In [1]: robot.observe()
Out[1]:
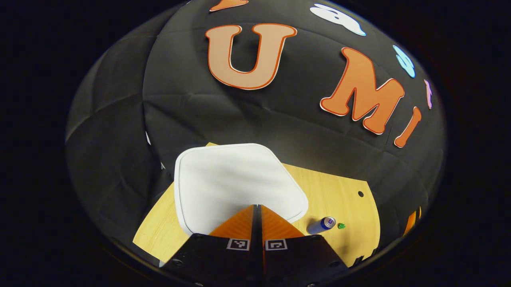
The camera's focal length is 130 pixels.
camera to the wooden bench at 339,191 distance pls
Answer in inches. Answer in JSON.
{"result_in": 21.6}
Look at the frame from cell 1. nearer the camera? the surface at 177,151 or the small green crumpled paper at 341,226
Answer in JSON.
{"result": "small green crumpled paper at 341,226"}
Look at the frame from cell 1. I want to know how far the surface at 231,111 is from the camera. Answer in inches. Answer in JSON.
{"result_in": 19.7}
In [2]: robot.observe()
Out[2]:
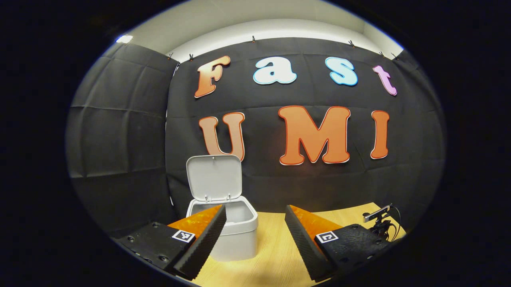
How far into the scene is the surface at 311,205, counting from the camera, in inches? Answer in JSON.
{"result_in": 25.2}
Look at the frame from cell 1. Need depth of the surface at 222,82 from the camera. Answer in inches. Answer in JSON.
{"result_in": 16.1}
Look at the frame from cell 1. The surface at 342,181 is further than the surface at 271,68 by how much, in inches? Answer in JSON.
{"result_in": 10.6}
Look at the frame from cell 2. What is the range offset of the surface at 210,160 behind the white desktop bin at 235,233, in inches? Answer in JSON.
{"result_in": 6.2}
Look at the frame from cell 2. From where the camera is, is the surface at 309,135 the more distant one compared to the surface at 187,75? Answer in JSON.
{"result": false}
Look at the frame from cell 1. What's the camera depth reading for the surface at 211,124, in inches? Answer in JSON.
{"result_in": 22.2}
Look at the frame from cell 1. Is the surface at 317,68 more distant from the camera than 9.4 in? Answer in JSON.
{"result": true}
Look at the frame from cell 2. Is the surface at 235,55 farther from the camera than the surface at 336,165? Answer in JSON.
{"result": true}
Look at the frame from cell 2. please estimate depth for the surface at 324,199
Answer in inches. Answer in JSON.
{"result_in": 24.3}
